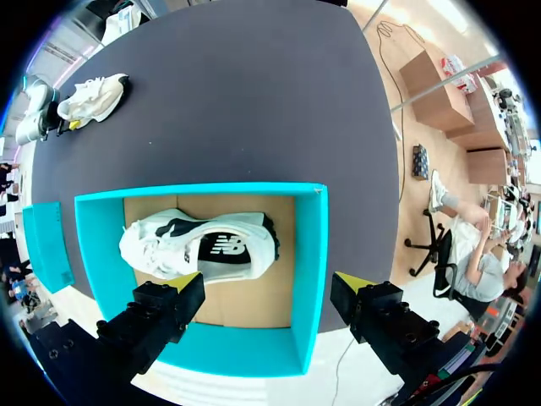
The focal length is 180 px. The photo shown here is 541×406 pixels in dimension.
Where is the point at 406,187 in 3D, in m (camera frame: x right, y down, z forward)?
(1.075, -0.156, 1.094)

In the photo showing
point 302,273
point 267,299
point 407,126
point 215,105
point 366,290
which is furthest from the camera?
point 407,126

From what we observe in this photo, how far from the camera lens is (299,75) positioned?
28.8 cm

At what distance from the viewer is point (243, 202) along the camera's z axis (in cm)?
30.1

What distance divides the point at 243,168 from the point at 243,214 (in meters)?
0.078

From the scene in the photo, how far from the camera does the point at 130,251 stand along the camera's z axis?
0.228 m

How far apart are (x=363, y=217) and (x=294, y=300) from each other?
0.211 m

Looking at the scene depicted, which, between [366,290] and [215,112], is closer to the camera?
[366,290]

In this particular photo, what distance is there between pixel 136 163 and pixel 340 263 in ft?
1.523

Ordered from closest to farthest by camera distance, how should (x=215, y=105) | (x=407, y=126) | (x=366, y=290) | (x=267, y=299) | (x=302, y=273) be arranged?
(x=366, y=290) → (x=302, y=273) → (x=215, y=105) → (x=267, y=299) → (x=407, y=126)

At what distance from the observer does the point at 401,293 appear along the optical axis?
2.41 inches

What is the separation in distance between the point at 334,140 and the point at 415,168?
132.0 centimetres

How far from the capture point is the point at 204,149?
0.967ft

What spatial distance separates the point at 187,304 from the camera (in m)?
0.080

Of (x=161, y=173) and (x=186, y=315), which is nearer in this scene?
(x=186, y=315)

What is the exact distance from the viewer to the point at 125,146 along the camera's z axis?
285mm

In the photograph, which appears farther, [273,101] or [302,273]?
[273,101]

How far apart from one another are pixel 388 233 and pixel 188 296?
1.269ft

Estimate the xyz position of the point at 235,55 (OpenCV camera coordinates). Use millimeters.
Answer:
(-72, -328, 278)

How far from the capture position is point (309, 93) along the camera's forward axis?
292mm

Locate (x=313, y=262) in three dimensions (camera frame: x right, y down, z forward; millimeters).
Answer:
(52, 65, 200)

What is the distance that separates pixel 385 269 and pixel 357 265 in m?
0.085

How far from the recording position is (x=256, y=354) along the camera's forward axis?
243mm
